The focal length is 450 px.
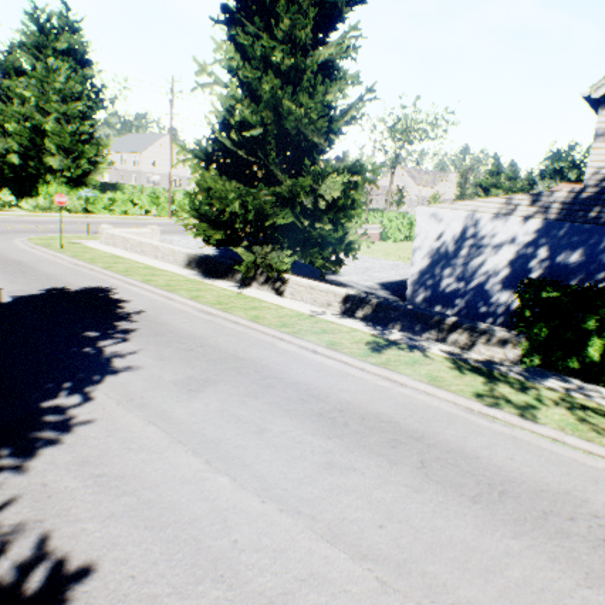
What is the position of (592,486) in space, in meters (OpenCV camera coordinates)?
(4.04, 2.55, 5.96)

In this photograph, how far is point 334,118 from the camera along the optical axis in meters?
14.7

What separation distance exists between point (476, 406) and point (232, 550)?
16.9ft

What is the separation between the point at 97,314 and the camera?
39.6ft

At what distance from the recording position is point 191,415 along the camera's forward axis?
23.8 ft

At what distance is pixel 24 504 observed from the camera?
5.18 metres

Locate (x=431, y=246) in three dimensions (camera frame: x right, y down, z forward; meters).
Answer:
(4.46, -1.93, 15.18)

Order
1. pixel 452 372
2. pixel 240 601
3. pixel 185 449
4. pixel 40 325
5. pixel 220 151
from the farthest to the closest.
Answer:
pixel 220 151, pixel 40 325, pixel 452 372, pixel 185 449, pixel 240 601

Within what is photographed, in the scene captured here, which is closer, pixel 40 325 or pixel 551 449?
pixel 551 449

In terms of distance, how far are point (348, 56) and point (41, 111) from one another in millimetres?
44219

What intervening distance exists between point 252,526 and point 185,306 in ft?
30.7

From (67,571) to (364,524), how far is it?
2877 millimetres

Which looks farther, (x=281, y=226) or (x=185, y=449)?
(x=281, y=226)

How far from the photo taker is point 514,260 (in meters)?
13.3

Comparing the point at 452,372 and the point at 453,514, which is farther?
the point at 452,372

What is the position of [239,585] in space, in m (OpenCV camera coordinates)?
(-0.55, 2.56, 4.24)

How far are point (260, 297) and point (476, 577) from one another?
37.2 ft

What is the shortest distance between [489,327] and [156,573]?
29.0 ft

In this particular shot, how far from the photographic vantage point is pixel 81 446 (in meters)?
6.29

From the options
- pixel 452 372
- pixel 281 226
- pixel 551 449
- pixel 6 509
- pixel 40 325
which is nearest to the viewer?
pixel 6 509

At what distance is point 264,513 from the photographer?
5.17 metres

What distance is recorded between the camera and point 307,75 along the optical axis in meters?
13.6

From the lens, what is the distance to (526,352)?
397 inches
